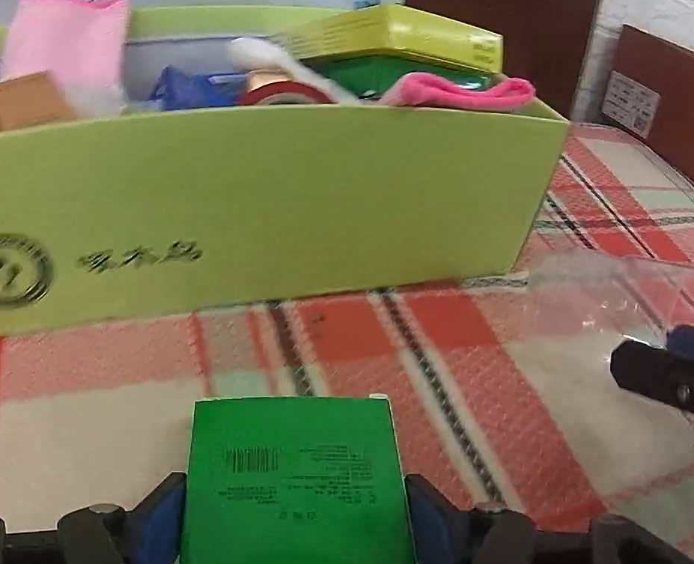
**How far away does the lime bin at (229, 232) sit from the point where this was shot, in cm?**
20.6 cm

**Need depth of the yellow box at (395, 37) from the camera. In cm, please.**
21.1 cm

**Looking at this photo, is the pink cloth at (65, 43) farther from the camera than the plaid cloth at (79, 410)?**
yes

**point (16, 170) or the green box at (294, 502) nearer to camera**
the green box at (294, 502)

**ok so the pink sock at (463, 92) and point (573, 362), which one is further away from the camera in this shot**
point (573, 362)

